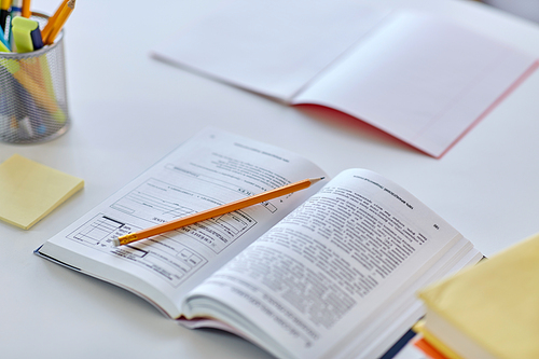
[request] In this picture, how far from the camera is the open book @ (270, 248)?
[reply] 66.1 cm.
[request] Is the separation between the spot at pixel (242, 154) and the camera under 110 cm? Reply YES or NO.
[reply] YES.
[request] Estimate how far from the lens the orange pencil @ (215, 211) is.
[reply] 71.4 cm.
[request] How much distance separates the camera from the spot at pixel (281, 246)?
[reply] 66.2 cm.
